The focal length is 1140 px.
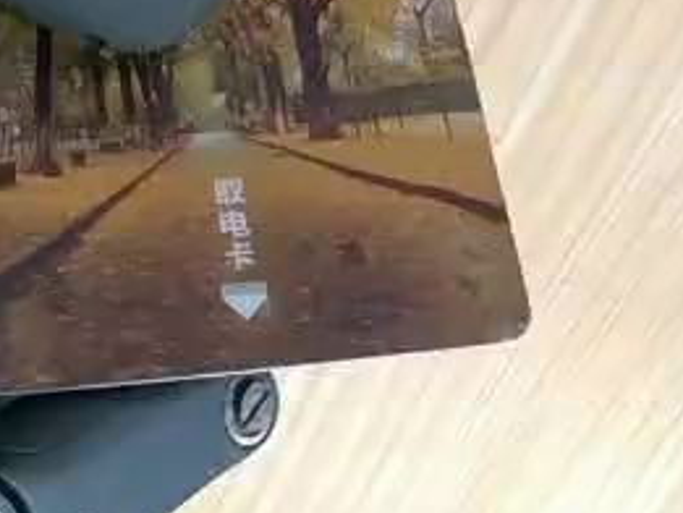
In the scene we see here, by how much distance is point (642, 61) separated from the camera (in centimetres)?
24.2

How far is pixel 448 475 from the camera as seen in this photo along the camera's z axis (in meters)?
0.310

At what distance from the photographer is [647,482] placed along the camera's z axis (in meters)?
0.352

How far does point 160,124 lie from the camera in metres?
0.112

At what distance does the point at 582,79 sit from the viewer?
0.238 meters

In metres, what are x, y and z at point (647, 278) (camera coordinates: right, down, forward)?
(0.073, 0.005, 0.291)

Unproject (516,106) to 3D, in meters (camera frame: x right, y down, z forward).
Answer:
(0.035, -0.031, 0.236)

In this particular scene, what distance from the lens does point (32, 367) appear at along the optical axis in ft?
0.339

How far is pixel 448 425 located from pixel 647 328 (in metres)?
0.057

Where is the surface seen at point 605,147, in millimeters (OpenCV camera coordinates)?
(56, -24, 254)

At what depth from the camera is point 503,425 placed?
0.305 m

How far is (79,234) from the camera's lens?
0.108 meters

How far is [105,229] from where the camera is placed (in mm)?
108
